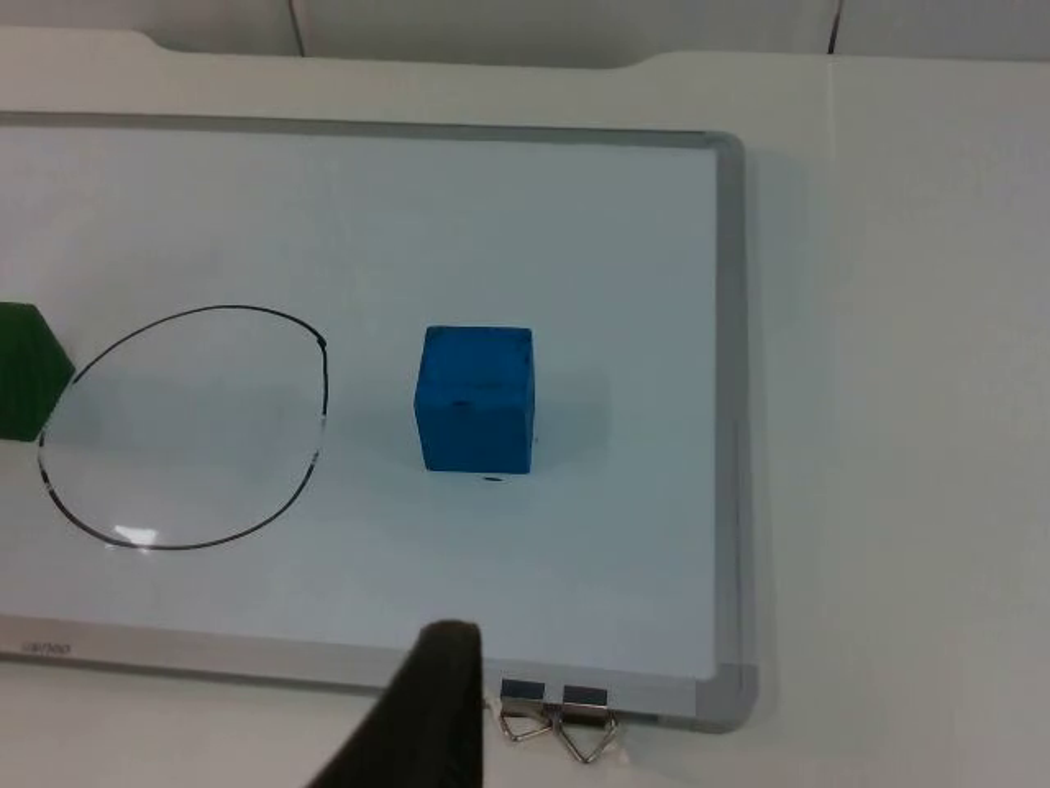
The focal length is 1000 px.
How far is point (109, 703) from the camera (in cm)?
40.7
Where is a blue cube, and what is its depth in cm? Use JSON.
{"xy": [476, 389], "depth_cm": 42.8}
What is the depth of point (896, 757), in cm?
37.3
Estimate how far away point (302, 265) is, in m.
0.57
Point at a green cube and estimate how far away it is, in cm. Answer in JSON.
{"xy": [35, 361], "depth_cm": 48.7}
